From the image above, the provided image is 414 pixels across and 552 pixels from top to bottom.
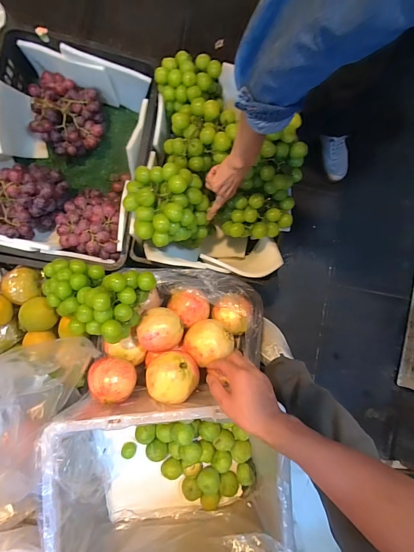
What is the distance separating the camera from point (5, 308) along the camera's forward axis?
0.609 m

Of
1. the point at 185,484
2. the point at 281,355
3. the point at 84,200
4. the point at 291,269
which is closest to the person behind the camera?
the point at 185,484

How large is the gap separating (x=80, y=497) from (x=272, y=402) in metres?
0.387

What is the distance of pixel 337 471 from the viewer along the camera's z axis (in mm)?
373

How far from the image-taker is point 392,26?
0.283m

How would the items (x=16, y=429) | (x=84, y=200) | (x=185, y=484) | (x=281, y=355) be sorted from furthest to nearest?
(x=281, y=355) → (x=84, y=200) → (x=185, y=484) → (x=16, y=429)

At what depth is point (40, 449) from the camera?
46.1 cm

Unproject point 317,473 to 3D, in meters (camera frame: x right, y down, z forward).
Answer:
(0.138, 0.246, 0.384)

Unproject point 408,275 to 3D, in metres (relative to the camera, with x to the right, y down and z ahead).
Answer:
(0.697, -0.002, 1.069)

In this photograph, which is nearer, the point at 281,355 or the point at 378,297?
the point at 281,355

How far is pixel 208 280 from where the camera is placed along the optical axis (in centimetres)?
67.6

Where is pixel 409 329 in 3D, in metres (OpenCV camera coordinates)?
(0.682, 0.180, 1.040)

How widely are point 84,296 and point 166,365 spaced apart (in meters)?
0.183

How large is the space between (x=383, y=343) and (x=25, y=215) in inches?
43.48

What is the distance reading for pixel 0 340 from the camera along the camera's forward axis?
629 millimetres

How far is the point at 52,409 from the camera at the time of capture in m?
0.509

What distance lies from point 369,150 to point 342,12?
0.925 metres

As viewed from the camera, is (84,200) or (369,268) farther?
(369,268)

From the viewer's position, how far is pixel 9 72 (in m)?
0.711

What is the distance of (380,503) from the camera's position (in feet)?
1.109

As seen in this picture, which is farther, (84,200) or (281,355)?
(281,355)

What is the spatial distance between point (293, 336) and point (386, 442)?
473mm

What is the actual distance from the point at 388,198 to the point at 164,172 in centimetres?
89.1
